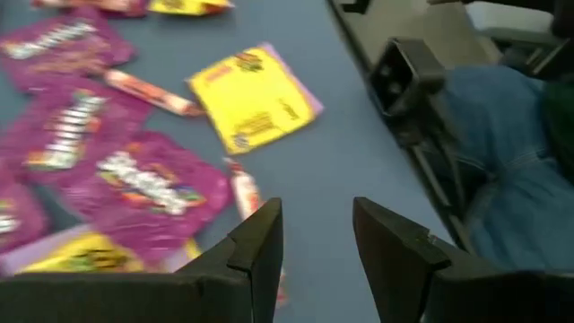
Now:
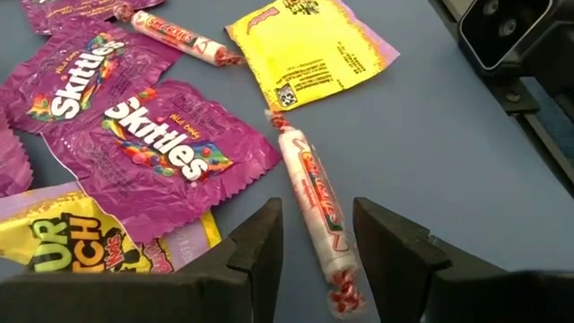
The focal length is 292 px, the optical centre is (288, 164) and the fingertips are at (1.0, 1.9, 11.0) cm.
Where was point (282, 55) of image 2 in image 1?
[236, 108]
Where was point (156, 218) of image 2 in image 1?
[153, 246]
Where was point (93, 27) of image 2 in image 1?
[72, 83]
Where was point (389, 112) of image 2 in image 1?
[318, 151]
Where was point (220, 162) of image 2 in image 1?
[195, 200]
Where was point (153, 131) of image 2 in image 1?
[141, 178]
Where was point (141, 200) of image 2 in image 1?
[140, 233]
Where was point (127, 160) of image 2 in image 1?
[125, 203]
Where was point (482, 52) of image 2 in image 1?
[382, 102]
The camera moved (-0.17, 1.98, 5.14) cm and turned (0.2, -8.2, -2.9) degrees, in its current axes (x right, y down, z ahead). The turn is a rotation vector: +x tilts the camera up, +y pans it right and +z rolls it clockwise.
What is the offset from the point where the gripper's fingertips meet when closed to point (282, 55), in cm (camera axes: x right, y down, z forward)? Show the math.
Same point in image 1: (236, 108)
Lens distortion: small
Corrected for the turn = (236, 108) rotated by (-0.2, 8.2, 2.9) degrees = (281, 108)
Disparity in y = 108 - 55 = 53 px
Pixels from centre = 108 - 164 = -56 px
Depth = (focal length * move down - pixels from centre * move ahead) / disparity = (292 * 1.98 - (-56) * 5.14) / 53 = (578.16 - (-287.84)) / 53 = 866 / 53 = 16.3 cm
Right of the camera = (x - centre x) * depth / focal length = (282 - 288) * 16.3 / 292 = -0.3 cm
Down from the camera = (y - centre y) * depth / focal length = (55 - 164) * 16.3 / 292 = -6.1 cm
From the fingertips = (right, down, depth) - fingertips = (-0.3, -6.1, 16.3) - (1.0, 1.9, 11.0) = (-1.3, -8.0, 5.3) cm
If I closed now, would that point be between the fingertips? no
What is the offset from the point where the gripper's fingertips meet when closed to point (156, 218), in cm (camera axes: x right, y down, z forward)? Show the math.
Same point in image 1: (153, 246)
Lens distortion: small
Corrected for the turn = (153, 246) rotated by (-0.2, 8.2, 2.9) degrees = (197, 237)
Disparity in x = 197 - 156 = 41 px
Pixels from centre = 197 - 288 = -91 px
Depth = (focal length * move right - pixels from centre * move ahead) / disparity = (292 * (-0.17) - (-91) * 5.14) / 41 = (-49.64 - (-467.74)) / 41 = 418.1 / 41 = 10.2 cm
Right of the camera = (x - centre x) * depth / focal length = (156 - 288) * 10.2 / 292 = -4.6 cm
Down from the camera = (y - centre y) * depth / focal length = (218 - 164) * 10.2 / 292 = 1.9 cm
From the fingertips = (right, down, depth) - fingertips = (-4.6, 1.9, 10.2) - (1.0, 1.9, 11.0) = (-5.6, 0.0, -0.8) cm
If I closed now, would that point be between the fingertips? no
